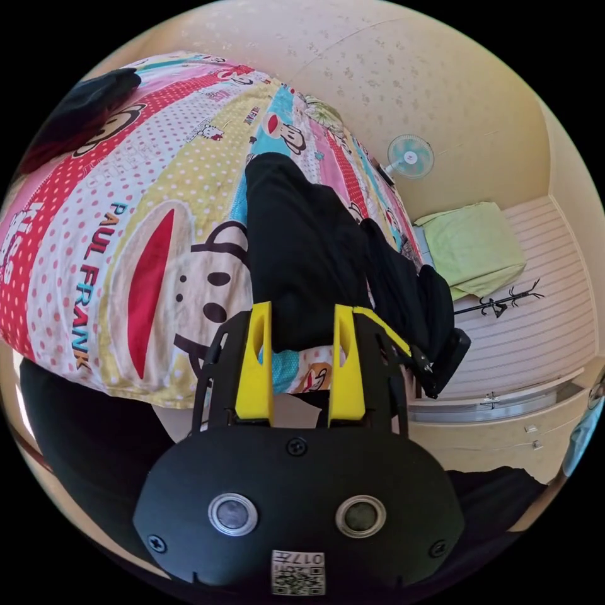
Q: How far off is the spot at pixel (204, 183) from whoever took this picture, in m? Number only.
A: 0.205
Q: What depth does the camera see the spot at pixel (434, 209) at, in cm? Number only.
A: 185.2
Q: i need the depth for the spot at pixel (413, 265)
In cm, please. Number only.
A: 65.8
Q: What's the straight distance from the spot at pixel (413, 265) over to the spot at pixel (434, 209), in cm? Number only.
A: 216.2
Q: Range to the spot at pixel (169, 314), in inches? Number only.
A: 6.0
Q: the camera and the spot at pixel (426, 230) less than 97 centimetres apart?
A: No.
